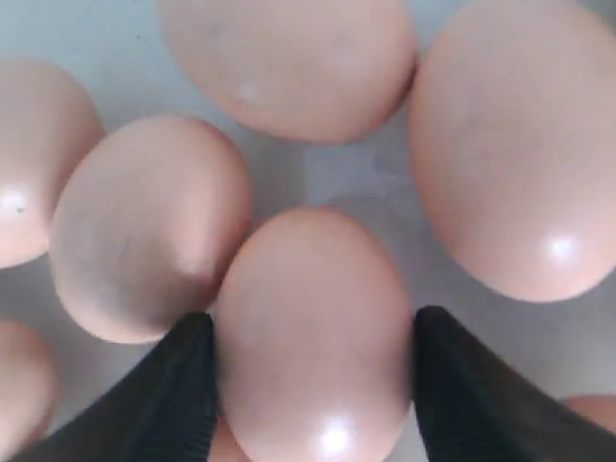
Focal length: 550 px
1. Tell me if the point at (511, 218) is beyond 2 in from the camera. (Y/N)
Y
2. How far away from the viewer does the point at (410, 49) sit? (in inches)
4.3 in
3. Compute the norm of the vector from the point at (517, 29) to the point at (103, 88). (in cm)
11.8 cm
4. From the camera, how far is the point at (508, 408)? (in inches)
3.1 in
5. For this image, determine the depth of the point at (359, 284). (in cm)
10.1 cm
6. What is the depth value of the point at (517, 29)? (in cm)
9.3 cm
